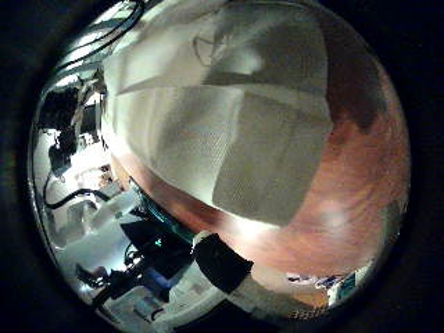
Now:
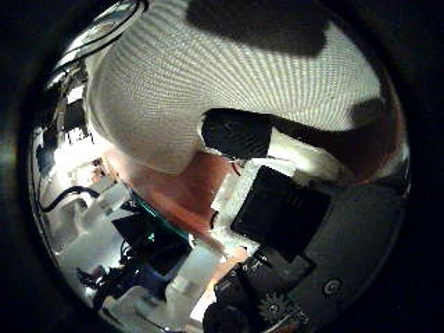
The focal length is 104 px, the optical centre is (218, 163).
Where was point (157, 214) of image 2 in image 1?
[165, 220]
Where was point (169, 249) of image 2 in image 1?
[175, 254]
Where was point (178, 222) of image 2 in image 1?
[187, 225]
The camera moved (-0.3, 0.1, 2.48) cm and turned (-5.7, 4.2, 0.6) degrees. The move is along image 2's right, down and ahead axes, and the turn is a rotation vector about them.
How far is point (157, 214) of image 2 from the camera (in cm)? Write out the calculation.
Match in image 1: (165, 220)
Lens distortion: too large to triangulate
Estimated depth ≈ 34.5 cm
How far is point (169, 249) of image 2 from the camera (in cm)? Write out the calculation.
Match in image 1: (175, 254)
Lens distortion: too large to triangulate
Estimated depth ≈ 33.9 cm
